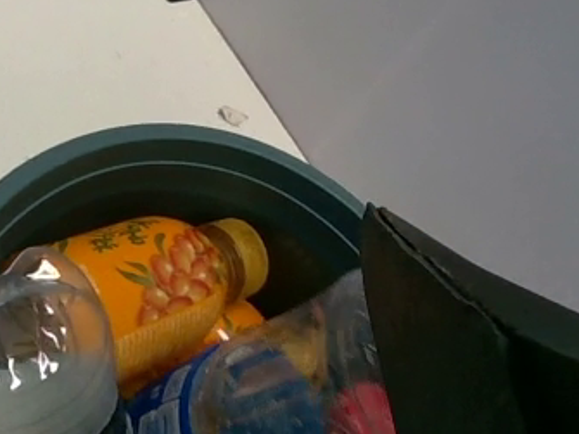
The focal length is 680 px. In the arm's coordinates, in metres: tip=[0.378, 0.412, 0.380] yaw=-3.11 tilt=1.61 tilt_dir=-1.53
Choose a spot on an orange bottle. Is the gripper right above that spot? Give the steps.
Orange bottle: pixel (165, 275)
Where the gripper would land: (82, 375)
Offset right in the image ≈ 0.032 m
Offset up in the image ≈ 0.054 m
Image right, in the arm's axes = (cos(yaw), sin(yaw)) = (cos(-3.11), sin(-3.11)) = (-1.000, -0.032)
Image up, in the arm's axes = (-sin(yaw), cos(yaw)) = (0.032, -1.000)
Move = offset right · image right + offset up · image up = 0.032 · (-1.000, -0.032) + 0.054 · (0.032, -1.000) = (-0.030, -0.055) m
Target = tip + move = (0.378, 0.412) + (-0.030, -0.055) = (0.348, 0.357) m
Distance to move = √((-0.030)² + (-0.055)²) = 0.063 m
Lined up (within 0.02 m)? 0.063 ≥ 0.02, so no
